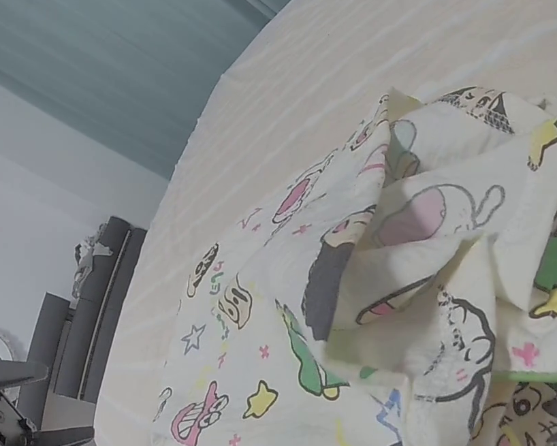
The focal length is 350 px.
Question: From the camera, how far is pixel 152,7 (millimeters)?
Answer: About 1677 mm

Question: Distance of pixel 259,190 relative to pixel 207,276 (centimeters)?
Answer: About 16.6 cm

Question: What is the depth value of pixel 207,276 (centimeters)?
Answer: About 26.6 cm

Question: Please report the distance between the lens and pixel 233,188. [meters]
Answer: About 0.511 m

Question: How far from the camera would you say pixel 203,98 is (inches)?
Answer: About 82.8 in

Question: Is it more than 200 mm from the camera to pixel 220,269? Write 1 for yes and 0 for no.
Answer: 1

